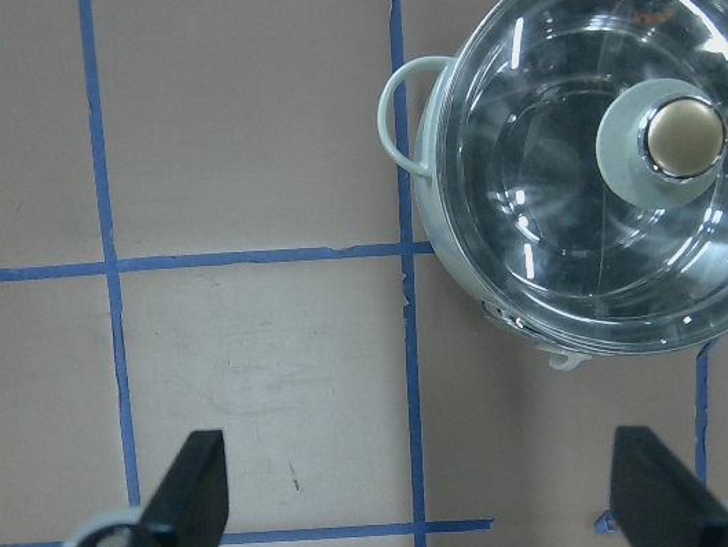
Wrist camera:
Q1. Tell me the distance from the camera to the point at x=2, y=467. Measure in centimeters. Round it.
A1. 54

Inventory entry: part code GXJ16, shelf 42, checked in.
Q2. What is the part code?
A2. GXJ16

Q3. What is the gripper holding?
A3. Nothing.

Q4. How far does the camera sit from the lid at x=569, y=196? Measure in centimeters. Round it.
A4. 44

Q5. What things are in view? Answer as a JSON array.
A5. ["pot", "clear lid", "blue tape", "gripper fingers", "partly visible round object"]

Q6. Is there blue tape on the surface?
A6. Yes, in a grid.

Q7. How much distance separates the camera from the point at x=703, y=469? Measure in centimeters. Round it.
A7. 53

